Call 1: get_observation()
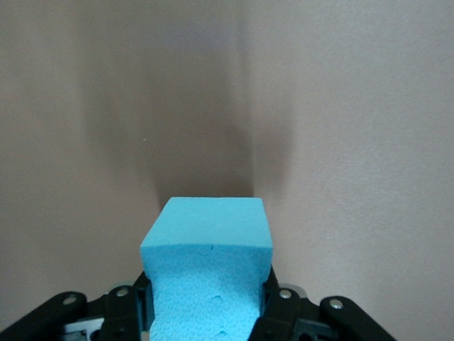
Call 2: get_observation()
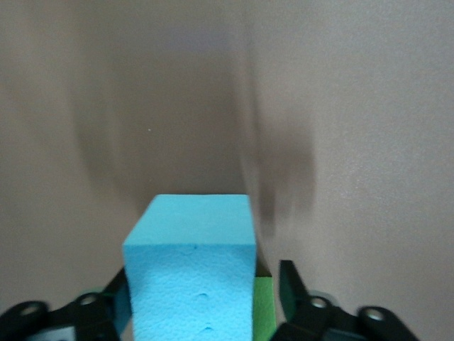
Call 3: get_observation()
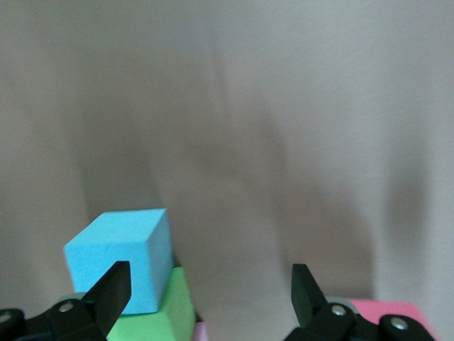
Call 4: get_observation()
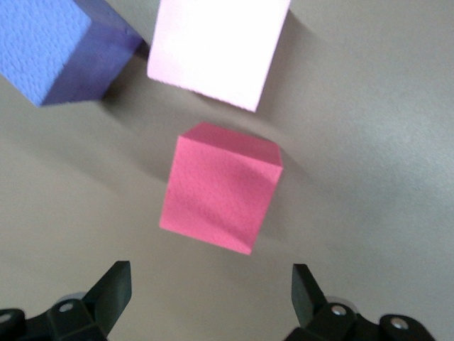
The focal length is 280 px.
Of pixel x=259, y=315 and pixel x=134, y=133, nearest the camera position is pixel x=134, y=133.
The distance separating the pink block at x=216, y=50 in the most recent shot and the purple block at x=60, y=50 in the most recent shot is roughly 8 centimetres.
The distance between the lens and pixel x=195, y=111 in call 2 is 17 centimetres.
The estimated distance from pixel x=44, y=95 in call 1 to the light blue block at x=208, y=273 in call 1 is 18 centimetres.
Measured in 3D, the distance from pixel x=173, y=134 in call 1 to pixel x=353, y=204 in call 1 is 13 centimetres.
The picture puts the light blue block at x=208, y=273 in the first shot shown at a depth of 12 centimetres.
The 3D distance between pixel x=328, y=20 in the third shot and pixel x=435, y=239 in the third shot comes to 19 centimetres.
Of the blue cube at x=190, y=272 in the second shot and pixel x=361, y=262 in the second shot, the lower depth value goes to the blue cube at x=190, y=272 in the second shot.
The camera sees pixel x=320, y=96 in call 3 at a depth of 20 centimetres.
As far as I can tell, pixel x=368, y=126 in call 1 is 17 centimetres from the camera.
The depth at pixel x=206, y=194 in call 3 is 23 centimetres.
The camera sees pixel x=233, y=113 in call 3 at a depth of 21 centimetres.
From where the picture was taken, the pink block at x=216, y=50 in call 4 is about 13 centimetres away.
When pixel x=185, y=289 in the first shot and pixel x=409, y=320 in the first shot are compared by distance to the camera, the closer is pixel x=185, y=289 in the first shot.
